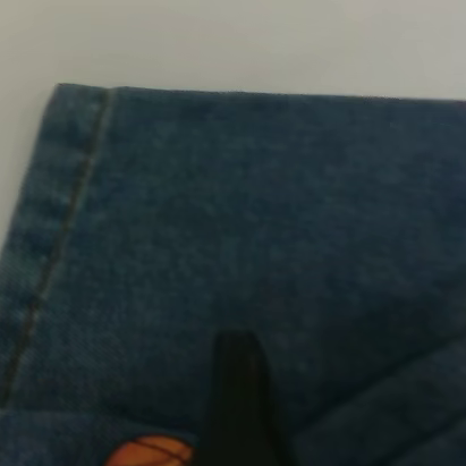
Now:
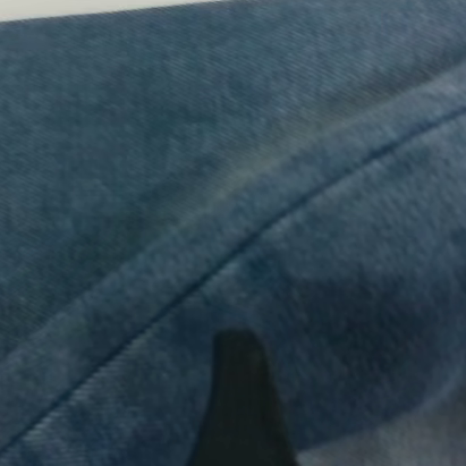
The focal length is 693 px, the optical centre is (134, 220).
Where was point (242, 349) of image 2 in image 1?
on the gripper
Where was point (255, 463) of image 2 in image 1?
on the gripper
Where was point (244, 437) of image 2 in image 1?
on the gripper
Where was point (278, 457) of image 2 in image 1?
on the gripper
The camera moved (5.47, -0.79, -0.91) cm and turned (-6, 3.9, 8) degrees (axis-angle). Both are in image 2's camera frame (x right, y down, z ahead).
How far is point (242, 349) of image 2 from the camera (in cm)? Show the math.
Match in image 1: it moves with the camera, so can't triangulate
Depth by eye ≈ 11.6 cm
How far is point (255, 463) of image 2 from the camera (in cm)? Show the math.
Match in image 1: it moves with the camera, so can't triangulate
Depth by eye ≈ 8.5 cm
